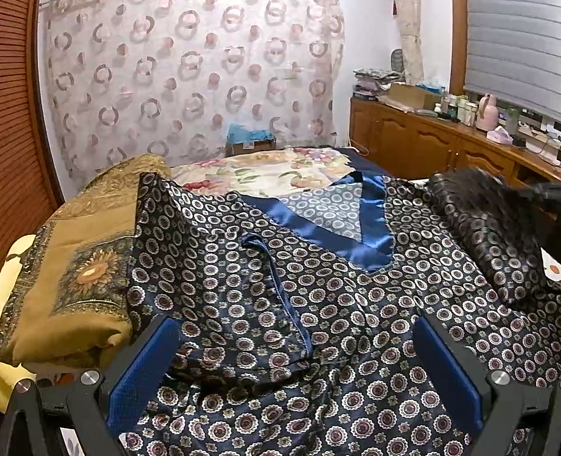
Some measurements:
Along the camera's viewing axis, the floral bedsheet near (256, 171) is 1.20 meters out.
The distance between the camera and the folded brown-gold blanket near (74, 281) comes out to 0.20 meters.
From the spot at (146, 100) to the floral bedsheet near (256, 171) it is 1.12 meters.
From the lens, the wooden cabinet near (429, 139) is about 1.43 meters away.
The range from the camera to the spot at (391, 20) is 1.75 meters.
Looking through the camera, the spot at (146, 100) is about 1.63 meters away.
